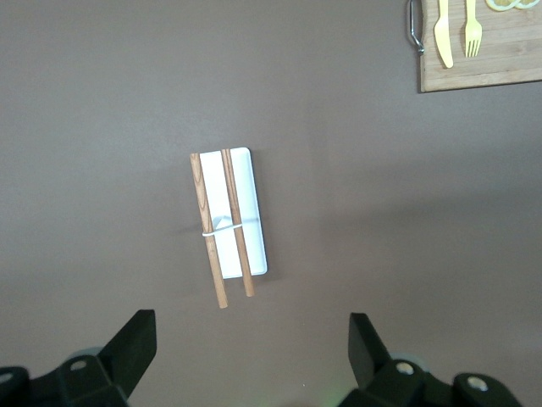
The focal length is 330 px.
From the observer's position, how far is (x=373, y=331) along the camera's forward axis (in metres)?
0.131

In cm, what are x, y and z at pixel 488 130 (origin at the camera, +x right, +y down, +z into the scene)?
(38.2, -13.7, 57.9)

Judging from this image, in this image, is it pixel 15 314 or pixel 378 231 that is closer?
pixel 378 231

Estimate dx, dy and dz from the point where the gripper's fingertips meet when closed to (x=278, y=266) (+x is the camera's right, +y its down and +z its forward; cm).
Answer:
(1.9, 5.2, 46.9)

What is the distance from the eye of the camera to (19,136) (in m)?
0.600

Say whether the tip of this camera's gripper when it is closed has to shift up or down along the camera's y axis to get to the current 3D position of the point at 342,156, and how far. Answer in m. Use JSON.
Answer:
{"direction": "up", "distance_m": 0.154}

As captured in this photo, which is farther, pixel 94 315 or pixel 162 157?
pixel 94 315

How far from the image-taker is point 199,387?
2.245ft

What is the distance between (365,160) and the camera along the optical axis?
0.594m

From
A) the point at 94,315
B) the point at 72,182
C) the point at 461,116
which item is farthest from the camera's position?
the point at 94,315

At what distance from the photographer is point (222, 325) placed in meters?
0.658

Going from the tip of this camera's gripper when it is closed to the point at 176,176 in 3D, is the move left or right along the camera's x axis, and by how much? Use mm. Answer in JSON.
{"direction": "left", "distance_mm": 169}

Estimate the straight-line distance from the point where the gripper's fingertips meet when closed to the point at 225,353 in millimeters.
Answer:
564

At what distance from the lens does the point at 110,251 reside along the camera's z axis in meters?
0.635

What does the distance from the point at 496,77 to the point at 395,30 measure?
0.620ft

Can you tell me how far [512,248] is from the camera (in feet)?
2.020

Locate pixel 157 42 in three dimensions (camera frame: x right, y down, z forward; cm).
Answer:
(-20.1, -28.5, 56.6)

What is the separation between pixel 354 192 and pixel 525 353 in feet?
1.578

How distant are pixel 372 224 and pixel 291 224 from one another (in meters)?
0.151

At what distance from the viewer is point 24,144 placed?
602mm

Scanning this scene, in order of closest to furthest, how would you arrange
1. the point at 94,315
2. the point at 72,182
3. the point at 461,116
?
the point at 461,116, the point at 72,182, the point at 94,315

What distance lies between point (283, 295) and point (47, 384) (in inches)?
22.11

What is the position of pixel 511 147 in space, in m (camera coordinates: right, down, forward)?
(0.425, -0.107, 0.583)

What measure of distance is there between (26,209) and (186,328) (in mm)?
385

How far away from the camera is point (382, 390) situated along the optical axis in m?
0.096

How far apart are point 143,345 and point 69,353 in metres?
0.698
